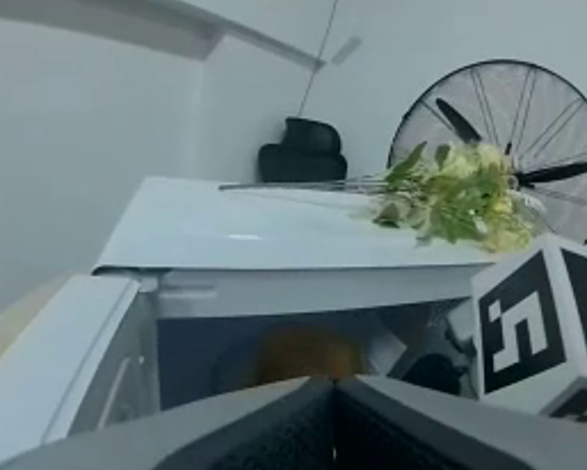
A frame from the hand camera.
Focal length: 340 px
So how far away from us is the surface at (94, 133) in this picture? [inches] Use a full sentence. Measured from the camera, the surface at (94, 133) is 42.5 inches away.
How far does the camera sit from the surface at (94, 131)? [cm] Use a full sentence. From the lens, the surface at (94, 131) is about 107.9 centimeters away.
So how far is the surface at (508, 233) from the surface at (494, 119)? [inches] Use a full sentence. The segment joining the surface at (508, 233) and the surface at (494, 119) has a length of 35.2 inches.
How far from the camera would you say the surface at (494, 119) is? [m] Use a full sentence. The distance between the lens and the surface at (494, 119) is 0.966 meters.
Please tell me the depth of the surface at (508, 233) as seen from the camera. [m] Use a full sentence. The surface at (508, 233) appears at a camera distance of 0.286 meters.
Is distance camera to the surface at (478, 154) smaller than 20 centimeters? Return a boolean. false
